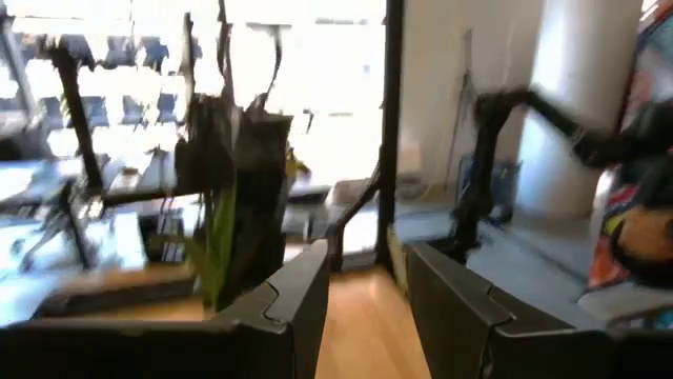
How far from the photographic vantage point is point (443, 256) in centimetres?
8.9

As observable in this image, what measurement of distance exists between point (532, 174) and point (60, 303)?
336.9 cm

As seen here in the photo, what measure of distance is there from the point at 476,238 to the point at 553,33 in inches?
92.92

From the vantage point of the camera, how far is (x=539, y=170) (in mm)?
3025

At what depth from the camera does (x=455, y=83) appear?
118.01 inches

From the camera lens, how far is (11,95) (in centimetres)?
238.1

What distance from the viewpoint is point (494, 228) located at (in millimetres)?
3035

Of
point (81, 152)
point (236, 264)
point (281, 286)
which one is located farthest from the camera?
point (81, 152)

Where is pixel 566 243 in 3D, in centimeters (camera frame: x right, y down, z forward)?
(183.9, 41.4, 274.1)

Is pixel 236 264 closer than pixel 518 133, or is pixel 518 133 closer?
pixel 236 264

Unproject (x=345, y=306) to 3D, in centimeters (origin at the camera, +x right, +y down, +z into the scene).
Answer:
(1.2, 24.0, 71.7)

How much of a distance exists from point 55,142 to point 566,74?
372.1 cm

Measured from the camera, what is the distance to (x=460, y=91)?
3025 millimetres

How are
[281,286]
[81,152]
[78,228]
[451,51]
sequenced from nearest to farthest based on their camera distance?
[281,286], [81,152], [78,228], [451,51]

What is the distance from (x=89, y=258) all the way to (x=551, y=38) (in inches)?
137.65

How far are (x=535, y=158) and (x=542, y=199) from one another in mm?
388

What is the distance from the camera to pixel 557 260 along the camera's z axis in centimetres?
250.8

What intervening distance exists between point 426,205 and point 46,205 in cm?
301.5

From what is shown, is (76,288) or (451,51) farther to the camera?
(451,51)

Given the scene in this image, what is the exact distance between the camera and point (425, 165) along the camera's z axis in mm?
3370

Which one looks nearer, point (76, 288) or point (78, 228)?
point (76, 288)

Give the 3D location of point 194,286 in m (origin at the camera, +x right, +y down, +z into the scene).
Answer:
(-0.328, 0.211, 0.761)

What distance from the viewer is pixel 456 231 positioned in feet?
3.04
